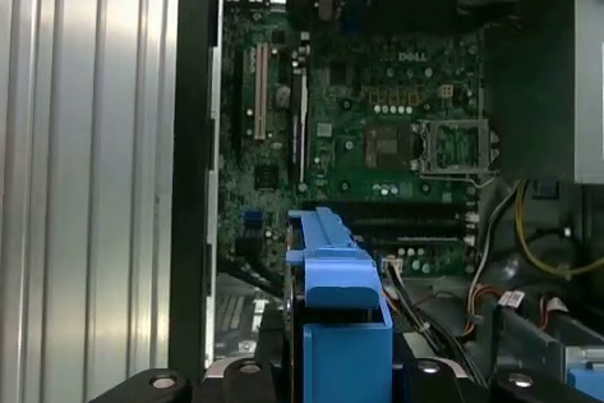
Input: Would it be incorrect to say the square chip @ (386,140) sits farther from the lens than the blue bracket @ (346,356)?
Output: no
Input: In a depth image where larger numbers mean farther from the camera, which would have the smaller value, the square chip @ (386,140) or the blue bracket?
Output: the blue bracket
